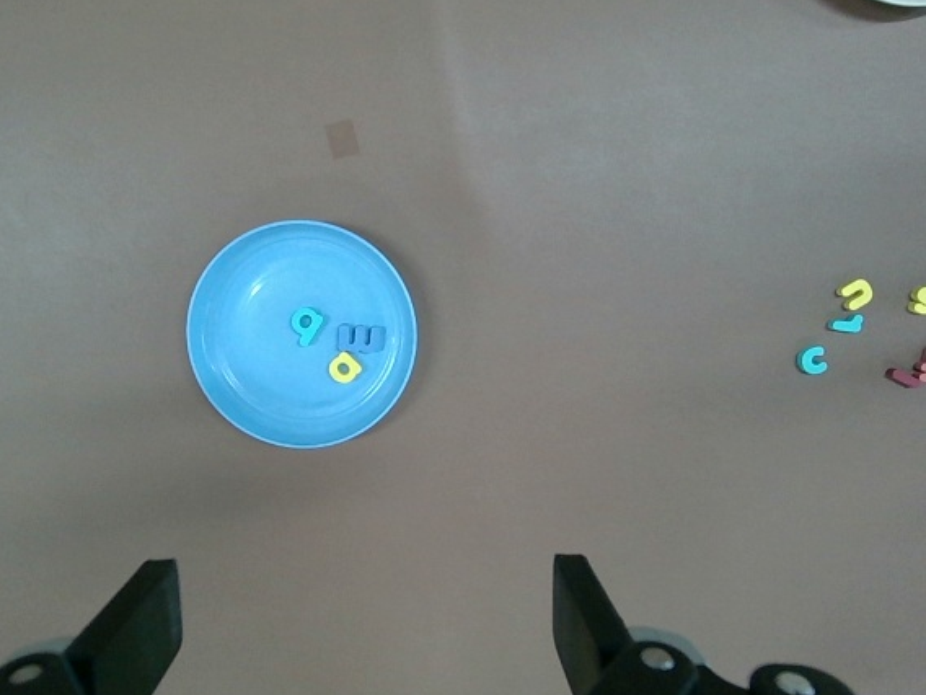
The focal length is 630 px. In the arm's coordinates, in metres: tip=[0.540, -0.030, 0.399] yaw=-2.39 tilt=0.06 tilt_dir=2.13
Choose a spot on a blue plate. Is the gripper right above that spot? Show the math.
Blue plate: at (294, 274)
Going straight down, the gripper lands at: (402, 337)
Gap right in the image ~ -0.094 m
Gap up in the image ~ 0.055 m
Image right, in the arm's axes = (cos(yaw), sin(yaw)) = (cos(-2.39), sin(-2.39)) = (-0.731, -0.683)
Image up, in the arm's axes = (-sin(yaw), cos(yaw)) = (0.683, -0.731)
Move = gap right * image right + gap up * image up = -0.094 * (-0.731, -0.683) + 0.055 * (0.683, -0.731) = (0.106, 0.024) m
Target = tip + move = (0.540, -0.030) + (0.106, 0.024) = (0.646, -0.006) m
Distance to move = sqrt(0.106**2 + 0.024**2) = 0.109 m
Lined up (within 0.02 m)? 0.109 >= 0.02, so no
